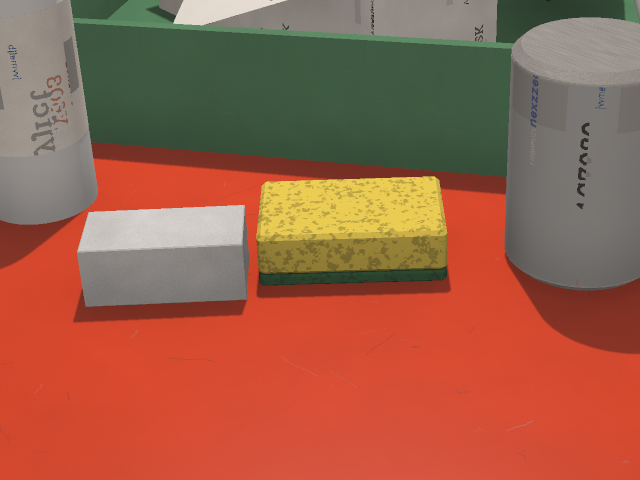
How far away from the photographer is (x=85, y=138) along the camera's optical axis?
2.199 feet

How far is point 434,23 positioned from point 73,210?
0.831ft

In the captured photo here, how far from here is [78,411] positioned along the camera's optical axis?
1.733ft

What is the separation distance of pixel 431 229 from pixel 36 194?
8.36 inches

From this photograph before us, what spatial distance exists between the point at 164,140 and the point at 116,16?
0.227 m

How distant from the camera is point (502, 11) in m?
0.907

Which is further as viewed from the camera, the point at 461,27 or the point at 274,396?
the point at 461,27

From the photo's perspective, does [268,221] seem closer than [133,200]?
Yes

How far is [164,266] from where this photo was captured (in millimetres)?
586

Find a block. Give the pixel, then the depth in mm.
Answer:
(164,256), 584 mm

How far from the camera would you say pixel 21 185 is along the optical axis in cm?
65.7

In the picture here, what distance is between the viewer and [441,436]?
0.504 metres

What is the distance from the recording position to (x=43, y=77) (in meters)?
0.632

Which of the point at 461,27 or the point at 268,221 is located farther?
the point at 461,27

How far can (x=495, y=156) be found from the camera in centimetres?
68.9

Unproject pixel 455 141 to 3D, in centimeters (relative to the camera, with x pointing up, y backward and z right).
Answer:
(5.4, -69.1, 7.4)

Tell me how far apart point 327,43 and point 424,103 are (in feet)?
0.202

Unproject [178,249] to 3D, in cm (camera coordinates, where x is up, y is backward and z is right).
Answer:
(-0.4, -58.2, -6.5)
